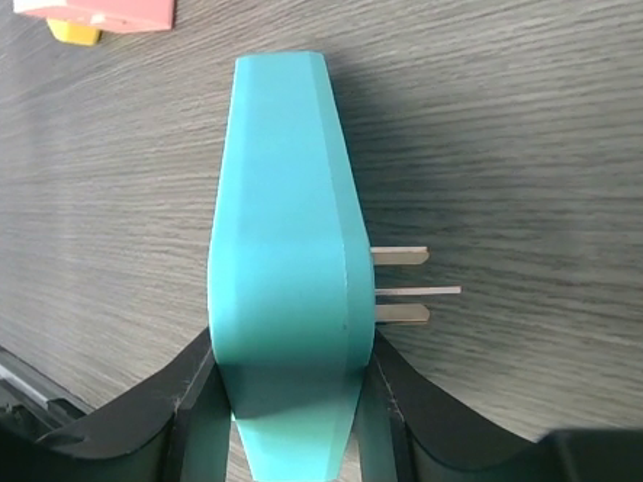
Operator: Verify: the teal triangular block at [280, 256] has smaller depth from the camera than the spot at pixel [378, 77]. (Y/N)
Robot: Y
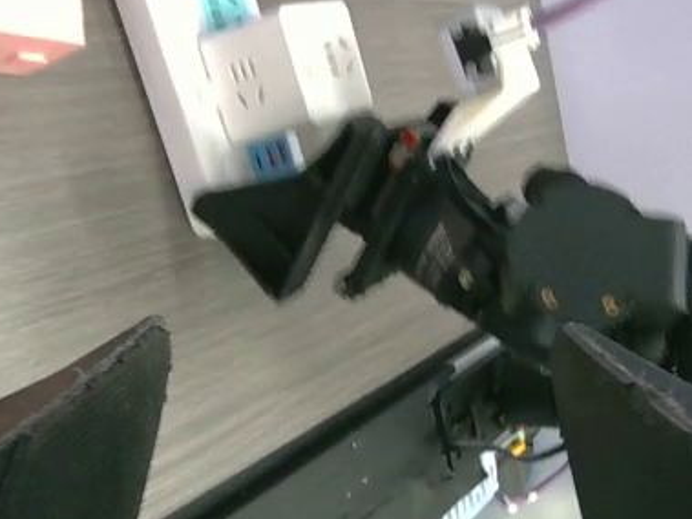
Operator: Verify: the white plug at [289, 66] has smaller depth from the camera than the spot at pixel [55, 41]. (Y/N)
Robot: N
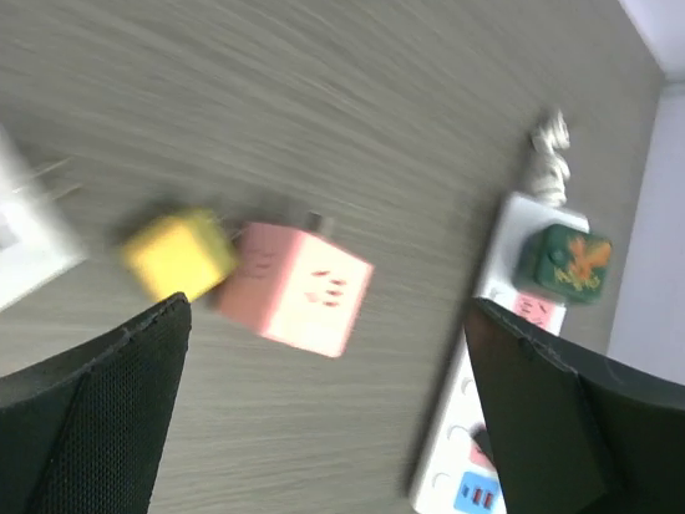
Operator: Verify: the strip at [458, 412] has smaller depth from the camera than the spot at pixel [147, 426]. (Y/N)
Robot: N
